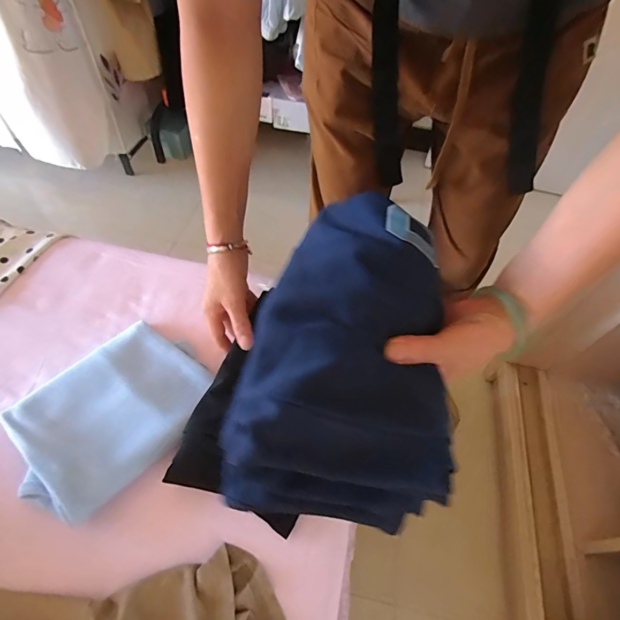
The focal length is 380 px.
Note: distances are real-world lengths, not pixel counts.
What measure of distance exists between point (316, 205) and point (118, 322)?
350 millimetres

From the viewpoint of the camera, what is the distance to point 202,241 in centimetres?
126.9

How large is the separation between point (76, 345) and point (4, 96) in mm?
1147

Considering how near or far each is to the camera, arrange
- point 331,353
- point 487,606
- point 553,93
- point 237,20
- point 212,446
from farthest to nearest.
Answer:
point 487,606 → point 553,93 → point 212,446 → point 237,20 → point 331,353

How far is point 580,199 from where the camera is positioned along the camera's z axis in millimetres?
319

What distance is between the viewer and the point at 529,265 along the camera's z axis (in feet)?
1.090

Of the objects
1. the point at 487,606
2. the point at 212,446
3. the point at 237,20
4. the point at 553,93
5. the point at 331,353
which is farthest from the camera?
the point at 487,606

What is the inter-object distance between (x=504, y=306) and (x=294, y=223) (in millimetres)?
1543

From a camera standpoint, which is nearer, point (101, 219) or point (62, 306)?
point (62, 306)

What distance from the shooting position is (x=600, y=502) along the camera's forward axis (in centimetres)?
73.9

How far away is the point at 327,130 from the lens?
52.7cm

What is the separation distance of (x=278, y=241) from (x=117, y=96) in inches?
31.98

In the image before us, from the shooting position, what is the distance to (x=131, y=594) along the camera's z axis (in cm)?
34.5

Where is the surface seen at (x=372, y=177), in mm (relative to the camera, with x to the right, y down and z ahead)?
(89, -187, 532)

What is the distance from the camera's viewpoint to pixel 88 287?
55.7 centimetres

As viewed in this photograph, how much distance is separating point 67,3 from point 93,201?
1.844 ft

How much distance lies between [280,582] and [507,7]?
0.623 meters

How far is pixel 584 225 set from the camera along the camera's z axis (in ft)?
1.030

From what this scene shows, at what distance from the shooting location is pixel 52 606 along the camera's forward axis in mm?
341

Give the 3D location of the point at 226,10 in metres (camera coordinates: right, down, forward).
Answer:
(-0.071, -0.255, 0.322)

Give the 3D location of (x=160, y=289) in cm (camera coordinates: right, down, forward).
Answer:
(-22.1, -3.0, 55.9)

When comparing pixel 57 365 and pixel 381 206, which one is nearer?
pixel 381 206

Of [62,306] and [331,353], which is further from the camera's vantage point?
[62,306]
